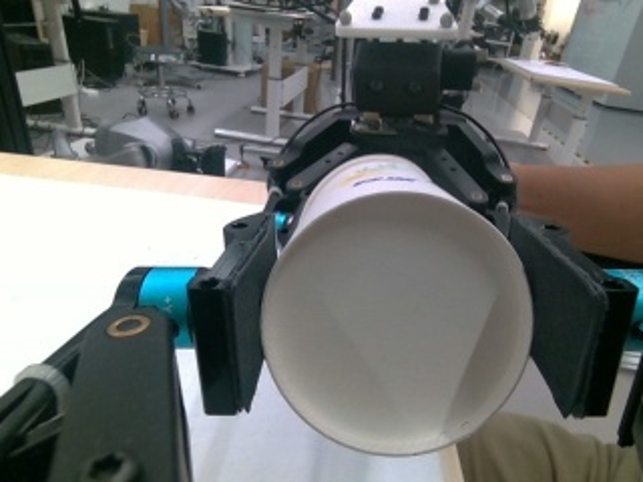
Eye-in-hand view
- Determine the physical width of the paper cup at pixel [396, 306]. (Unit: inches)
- about 2.1 in
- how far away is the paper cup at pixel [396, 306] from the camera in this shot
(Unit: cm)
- about 8.3 cm
